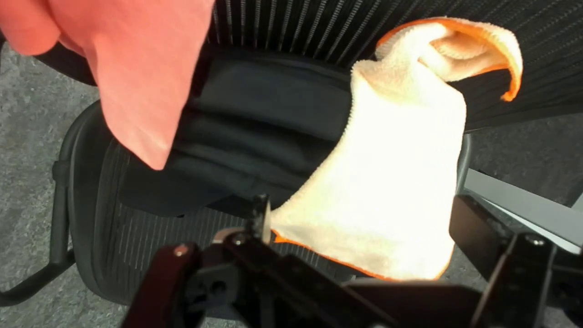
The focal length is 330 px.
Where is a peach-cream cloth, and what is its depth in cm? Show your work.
Pixel: (367, 213)
Edges: (349, 265), (448, 17)
Size in the image = sqrt((448 - 349)^2 + (265 - 17)^2) = 267 px
Real size ≈ 18.0 cm
Distance from the camera = focal length * real size / size in the image = 330 * 18.0 / 267 = 22.2 cm
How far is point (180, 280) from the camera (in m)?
0.094
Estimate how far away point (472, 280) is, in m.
1.212
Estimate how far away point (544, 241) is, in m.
0.114
